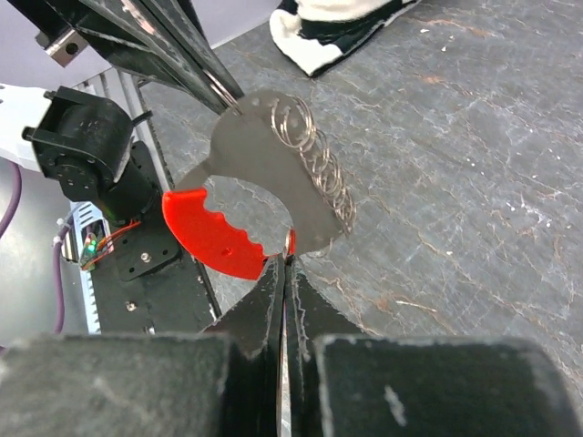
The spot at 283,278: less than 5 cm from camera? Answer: Nope
